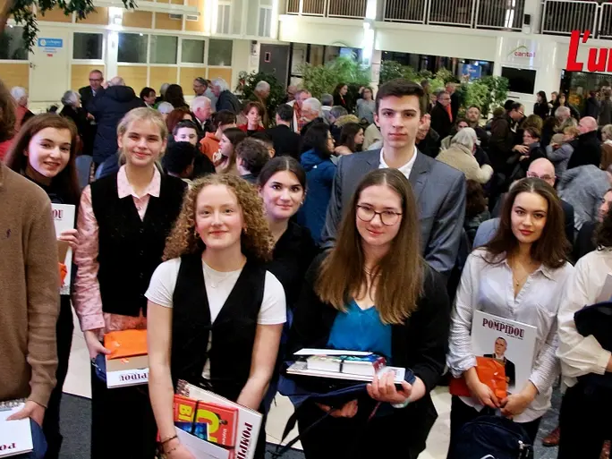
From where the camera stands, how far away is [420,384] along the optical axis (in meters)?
2.51

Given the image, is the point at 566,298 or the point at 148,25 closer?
the point at 566,298

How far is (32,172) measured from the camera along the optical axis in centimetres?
299

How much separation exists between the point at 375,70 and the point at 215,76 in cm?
494

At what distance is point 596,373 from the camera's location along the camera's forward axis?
9.22 feet

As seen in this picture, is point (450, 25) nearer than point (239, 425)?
No

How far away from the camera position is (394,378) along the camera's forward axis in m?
2.37

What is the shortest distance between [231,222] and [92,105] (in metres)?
7.22

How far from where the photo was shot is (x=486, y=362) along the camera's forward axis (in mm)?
2993

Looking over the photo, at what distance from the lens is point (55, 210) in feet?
9.40

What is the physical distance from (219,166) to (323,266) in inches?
126

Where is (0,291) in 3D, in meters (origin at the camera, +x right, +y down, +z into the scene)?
(-0.93, 0.19, 2.21)

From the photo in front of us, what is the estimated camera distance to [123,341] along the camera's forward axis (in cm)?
288

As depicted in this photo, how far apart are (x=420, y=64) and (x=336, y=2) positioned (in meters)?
3.28

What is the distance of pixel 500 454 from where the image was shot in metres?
2.78

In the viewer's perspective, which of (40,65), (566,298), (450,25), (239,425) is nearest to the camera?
(239,425)

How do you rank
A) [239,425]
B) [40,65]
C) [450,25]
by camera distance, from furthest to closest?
[450,25] > [40,65] > [239,425]

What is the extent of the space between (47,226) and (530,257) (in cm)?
194

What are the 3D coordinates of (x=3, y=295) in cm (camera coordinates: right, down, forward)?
(-92, 20, 222)

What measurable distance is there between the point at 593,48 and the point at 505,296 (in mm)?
18411

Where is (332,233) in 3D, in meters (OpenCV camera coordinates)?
(0.11, 0.02, 3.08)

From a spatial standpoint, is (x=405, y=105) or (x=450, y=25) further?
(x=450, y=25)

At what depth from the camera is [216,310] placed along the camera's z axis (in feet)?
8.45
